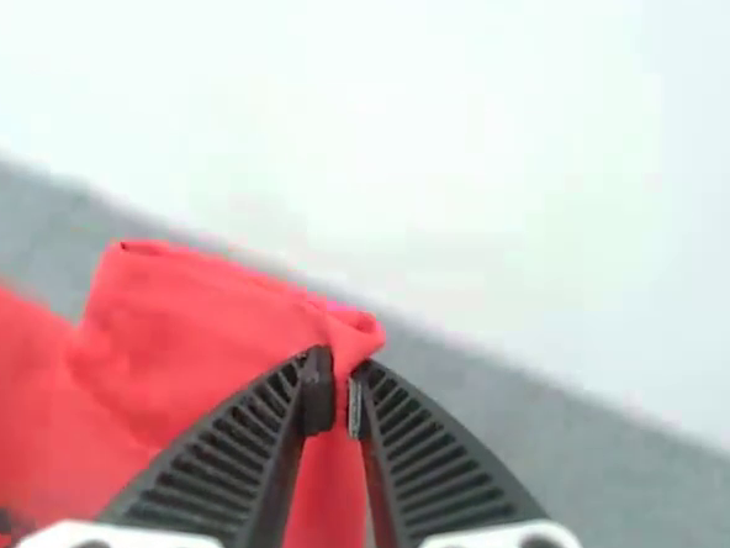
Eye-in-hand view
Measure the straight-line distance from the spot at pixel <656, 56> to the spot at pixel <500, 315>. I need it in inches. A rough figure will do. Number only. 10
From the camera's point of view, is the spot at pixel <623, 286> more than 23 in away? No.
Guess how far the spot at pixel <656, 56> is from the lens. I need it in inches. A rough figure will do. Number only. 13
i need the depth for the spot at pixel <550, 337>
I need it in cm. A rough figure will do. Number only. 50
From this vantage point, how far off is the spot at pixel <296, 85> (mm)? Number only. 431
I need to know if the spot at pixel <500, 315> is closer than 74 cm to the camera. Yes.
